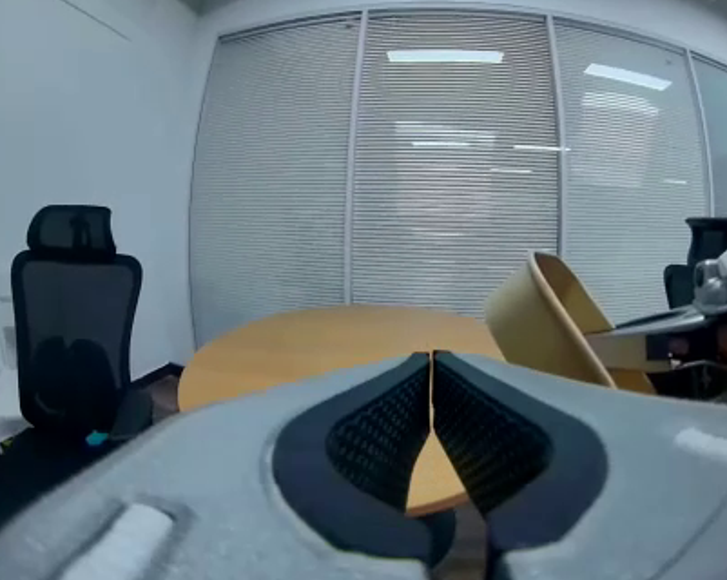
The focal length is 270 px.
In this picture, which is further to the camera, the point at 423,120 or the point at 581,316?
the point at 423,120

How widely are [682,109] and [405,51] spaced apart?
5.845ft

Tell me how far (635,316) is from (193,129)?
9.684 feet

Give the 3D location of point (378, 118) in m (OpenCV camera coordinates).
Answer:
(0.038, -0.872, 1.236)

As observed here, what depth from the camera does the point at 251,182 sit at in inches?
59.81

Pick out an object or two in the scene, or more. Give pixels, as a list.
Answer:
- container (559, 316)

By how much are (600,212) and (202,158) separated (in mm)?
2396

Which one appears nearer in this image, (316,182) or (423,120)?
(423,120)

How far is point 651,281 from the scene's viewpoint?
1001 millimetres

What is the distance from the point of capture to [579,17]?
2.344 ft

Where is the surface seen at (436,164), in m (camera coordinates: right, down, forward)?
(0.340, -0.616, 1.209)

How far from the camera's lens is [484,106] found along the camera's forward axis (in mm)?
1065

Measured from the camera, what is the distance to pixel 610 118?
2.834ft

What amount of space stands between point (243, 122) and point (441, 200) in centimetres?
128.4

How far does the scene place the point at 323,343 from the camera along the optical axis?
0.903 metres

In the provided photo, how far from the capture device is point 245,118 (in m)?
1.455

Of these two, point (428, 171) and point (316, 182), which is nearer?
point (428, 171)

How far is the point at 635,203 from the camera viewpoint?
93.7cm
